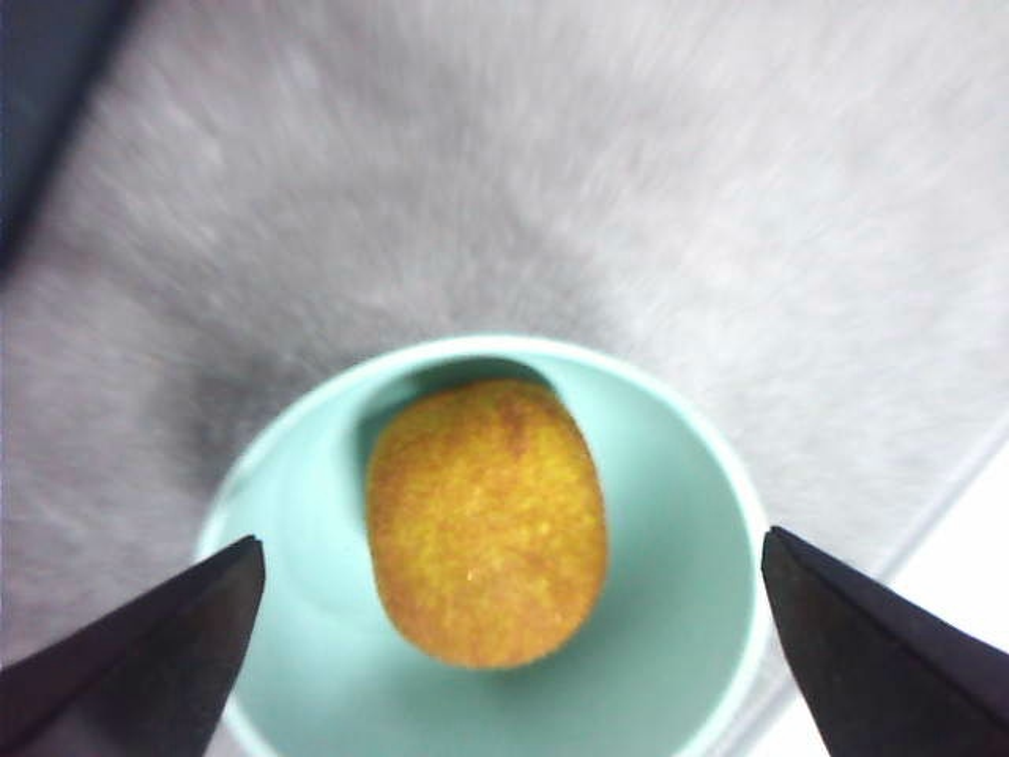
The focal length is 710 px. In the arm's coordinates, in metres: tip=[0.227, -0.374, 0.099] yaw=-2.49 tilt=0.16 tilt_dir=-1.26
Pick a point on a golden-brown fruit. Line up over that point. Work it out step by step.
Golden-brown fruit: at (486, 525)
Where the gripper would land: (513, 484)
Error right in the image ≈ -0.006 m
Error up in the image ≈ -0.009 m
Image right, in the arm's axes = (cos(yaw), sin(yaw)) = (cos(-2.49), sin(-2.49)) = (-0.795, -0.606)
Image up, in the arm's axes = (-sin(yaw), cos(yaw)) = (0.606, -0.795)
Move = error right × image right + error up × image up = -0.006 × (-0.795, -0.606) + (-0.009) × (0.606, -0.795) = (-0.001, 0.011) m
Target = tip + move = (0.227, -0.374) + (-0.001, 0.011) = (0.226, -0.363) m
Length of the move = √((-0.001)² + 0.011²) = 0.011 m
Lined up to begin with (within 0.02 m)? 0.011 < 0.02, so yes
